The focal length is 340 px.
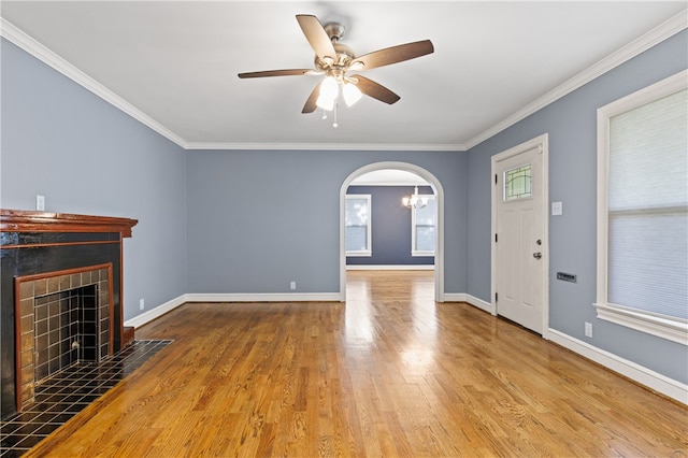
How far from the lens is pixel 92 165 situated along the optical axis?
11.1ft

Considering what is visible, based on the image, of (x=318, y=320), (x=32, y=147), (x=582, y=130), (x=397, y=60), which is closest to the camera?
(x=397, y=60)

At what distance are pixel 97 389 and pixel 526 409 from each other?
9.83 feet

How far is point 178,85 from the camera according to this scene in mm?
3383

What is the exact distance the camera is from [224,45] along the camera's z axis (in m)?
2.65

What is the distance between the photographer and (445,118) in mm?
4414

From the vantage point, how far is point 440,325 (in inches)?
168

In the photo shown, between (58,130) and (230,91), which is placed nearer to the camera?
(58,130)

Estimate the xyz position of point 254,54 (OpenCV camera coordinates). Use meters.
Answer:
(-0.73, -1.42, 2.78)

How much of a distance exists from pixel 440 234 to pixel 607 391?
11.4 feet

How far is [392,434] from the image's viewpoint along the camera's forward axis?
1.97m

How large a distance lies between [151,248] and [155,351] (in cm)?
164

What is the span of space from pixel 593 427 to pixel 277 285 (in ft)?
14.6

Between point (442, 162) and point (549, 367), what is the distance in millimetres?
3660

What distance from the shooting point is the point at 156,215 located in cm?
467

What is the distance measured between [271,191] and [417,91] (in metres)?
2.99

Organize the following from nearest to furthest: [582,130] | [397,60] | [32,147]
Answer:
[397,60], [32,147], [582,130]

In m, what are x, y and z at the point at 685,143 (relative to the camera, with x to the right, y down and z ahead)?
(2.34, -0.59, 2.35)

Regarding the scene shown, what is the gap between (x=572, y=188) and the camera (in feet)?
10.9

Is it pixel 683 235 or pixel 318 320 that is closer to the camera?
pixel 683 235

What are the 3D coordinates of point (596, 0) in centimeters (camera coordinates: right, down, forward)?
(158, -143, 215)

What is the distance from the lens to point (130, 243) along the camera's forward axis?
13.1 ft

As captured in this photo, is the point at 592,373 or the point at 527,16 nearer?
the point at 527,16
